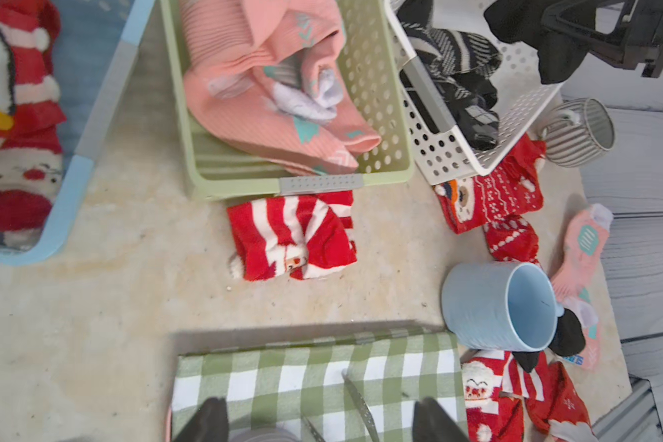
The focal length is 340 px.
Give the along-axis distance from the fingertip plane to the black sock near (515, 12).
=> Around 313 millimeters
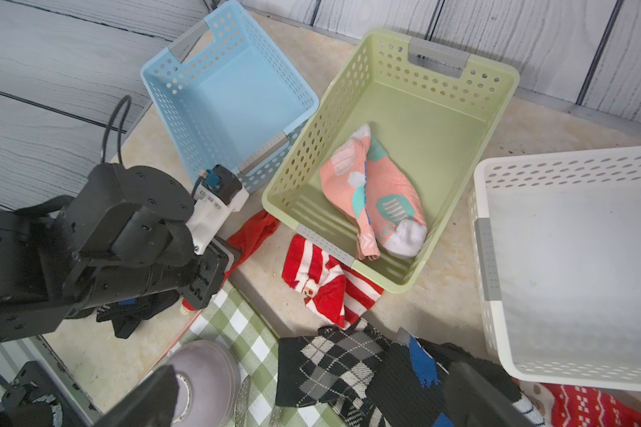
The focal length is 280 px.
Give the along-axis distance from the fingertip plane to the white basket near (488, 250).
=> Around 175 millimeters
